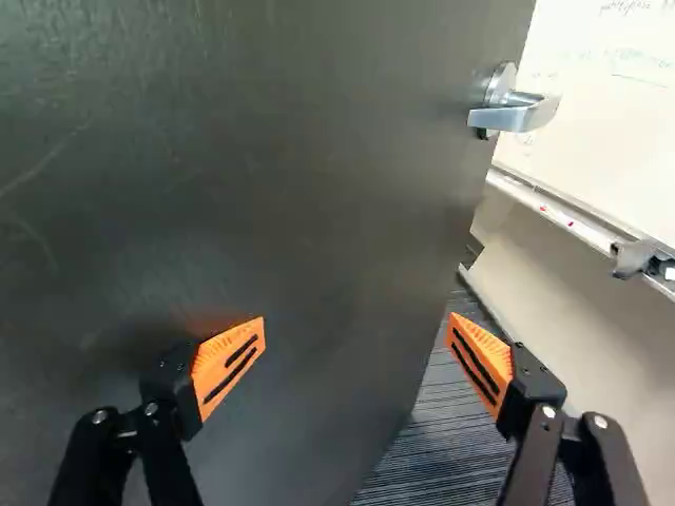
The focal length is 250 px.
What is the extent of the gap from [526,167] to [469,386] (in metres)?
0.890

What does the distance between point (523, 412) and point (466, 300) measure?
4.734 feet

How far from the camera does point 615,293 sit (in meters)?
0.772

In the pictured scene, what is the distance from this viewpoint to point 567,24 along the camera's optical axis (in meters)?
0.721

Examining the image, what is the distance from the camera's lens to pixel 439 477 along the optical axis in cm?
78.8

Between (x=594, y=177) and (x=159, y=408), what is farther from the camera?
(x=594, y=177)

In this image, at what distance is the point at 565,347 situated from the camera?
3.081 feet

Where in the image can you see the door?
[275,201]

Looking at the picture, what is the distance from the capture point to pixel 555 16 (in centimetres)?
75.8

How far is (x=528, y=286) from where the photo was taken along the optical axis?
1114 mm

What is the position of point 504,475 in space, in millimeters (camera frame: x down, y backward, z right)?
(680, -785, 506)

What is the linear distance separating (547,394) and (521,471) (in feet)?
0.141

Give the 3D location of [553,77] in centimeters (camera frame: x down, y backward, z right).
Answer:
(-61.1, -79.5, 67.3)

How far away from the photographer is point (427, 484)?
0.773 metres

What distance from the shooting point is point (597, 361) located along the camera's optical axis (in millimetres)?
827

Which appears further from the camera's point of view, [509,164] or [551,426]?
[509,164]

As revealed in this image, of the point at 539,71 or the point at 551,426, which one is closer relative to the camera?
the point at 551,426

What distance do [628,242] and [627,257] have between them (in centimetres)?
5.0
